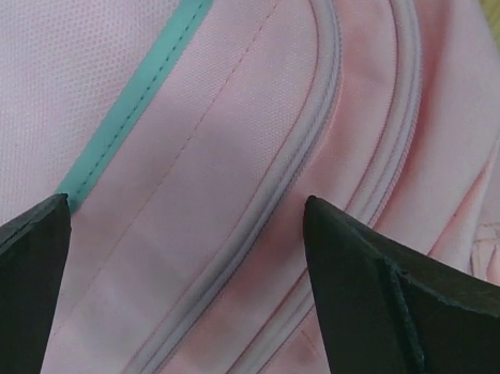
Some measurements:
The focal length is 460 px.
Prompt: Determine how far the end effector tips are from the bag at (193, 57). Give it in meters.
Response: Around 0.048 m

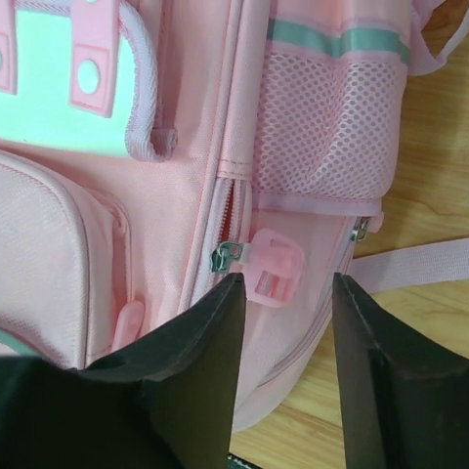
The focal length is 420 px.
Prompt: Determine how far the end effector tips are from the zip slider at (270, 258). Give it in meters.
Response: Around 0.048 m

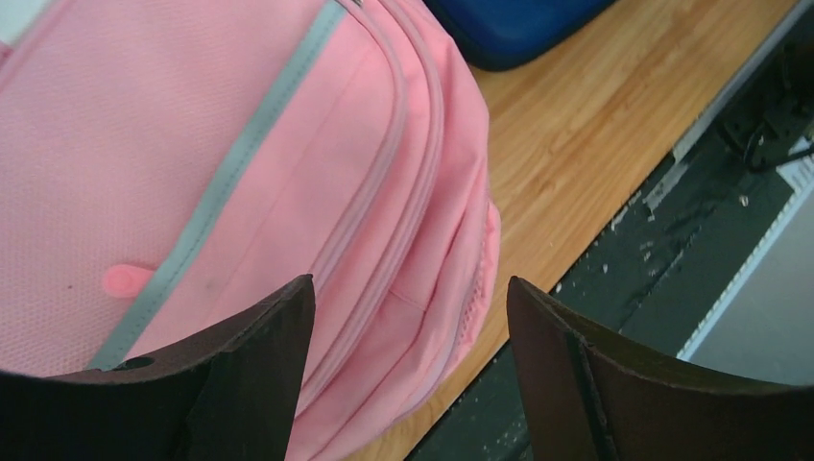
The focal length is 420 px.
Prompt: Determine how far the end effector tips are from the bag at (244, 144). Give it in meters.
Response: Around 0.097 m

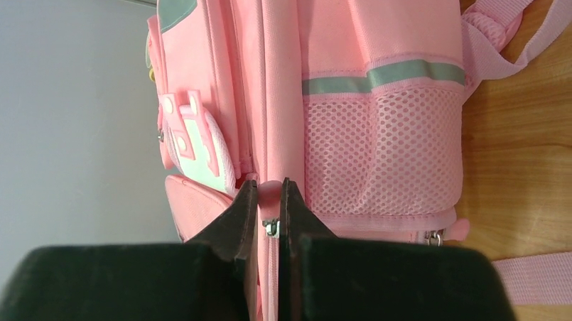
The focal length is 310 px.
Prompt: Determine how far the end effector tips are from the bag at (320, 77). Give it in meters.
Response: Around 0.067 m

